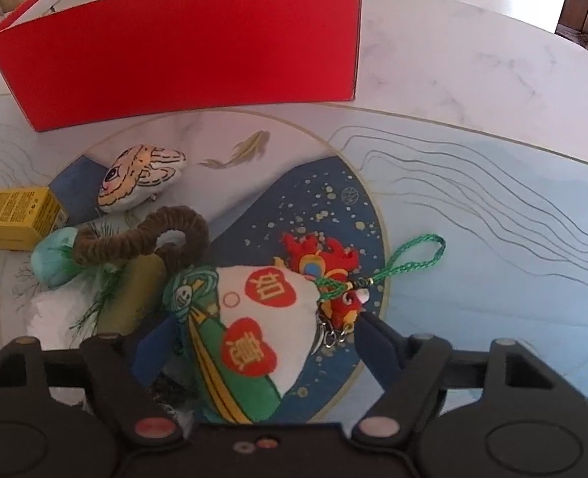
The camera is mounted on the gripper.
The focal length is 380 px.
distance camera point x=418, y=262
approx. 0.200m
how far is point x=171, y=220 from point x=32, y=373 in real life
approx. 0.111m
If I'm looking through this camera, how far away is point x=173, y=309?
approx. 0.157m
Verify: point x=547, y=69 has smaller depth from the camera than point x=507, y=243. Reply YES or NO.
NO
